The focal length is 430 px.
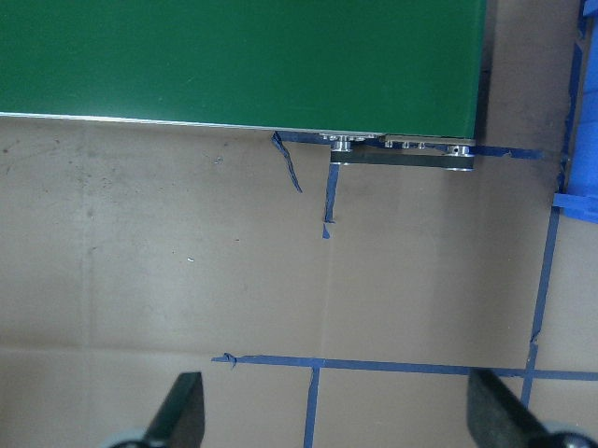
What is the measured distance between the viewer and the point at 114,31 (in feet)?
1.171

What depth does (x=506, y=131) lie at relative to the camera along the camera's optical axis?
44.4cm

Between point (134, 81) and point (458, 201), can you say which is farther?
point (458, 201)

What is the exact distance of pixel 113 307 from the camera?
459 millimetres

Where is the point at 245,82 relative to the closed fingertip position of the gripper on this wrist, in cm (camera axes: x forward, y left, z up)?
(20.4, 5.8, 17.6)

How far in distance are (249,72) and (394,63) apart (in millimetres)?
123

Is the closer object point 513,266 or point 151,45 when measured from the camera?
point 151,45

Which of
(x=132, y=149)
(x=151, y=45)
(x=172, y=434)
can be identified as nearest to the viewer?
(x=172, y=434)

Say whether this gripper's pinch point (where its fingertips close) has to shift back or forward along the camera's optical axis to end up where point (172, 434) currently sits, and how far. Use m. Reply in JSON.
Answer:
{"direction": "back", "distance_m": 0.048}

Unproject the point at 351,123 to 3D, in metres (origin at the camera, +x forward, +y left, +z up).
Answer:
(0.370, -0.043, 0.086)

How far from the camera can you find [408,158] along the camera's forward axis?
383mm

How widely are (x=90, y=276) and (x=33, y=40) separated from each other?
22.9cm

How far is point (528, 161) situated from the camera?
0.449 meters

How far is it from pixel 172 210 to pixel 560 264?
415 mm

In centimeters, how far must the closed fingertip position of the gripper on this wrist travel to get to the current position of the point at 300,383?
33.6

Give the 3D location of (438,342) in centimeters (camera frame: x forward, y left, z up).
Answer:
(47.3, -15.0, -12.9)

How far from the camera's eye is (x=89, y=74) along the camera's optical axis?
36.0 centimetres

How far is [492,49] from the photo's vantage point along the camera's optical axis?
43.3 centimetres

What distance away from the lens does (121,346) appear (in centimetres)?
46.5

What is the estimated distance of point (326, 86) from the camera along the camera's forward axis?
1.202 ft

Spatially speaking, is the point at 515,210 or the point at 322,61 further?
the point at 515,210

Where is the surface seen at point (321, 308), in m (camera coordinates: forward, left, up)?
(0.465, -0.022, -0.090)

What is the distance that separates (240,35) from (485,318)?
377mm

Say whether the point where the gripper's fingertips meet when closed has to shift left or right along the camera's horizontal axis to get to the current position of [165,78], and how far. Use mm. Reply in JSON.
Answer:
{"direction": "left", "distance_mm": 124}

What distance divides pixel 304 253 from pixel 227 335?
12.1 centimetres

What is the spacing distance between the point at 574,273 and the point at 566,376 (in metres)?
0.119

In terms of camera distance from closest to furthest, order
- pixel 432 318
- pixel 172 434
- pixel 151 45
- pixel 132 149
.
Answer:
pixel 172 434
pixel 151 45
pixel 132 149
pixel 432 318
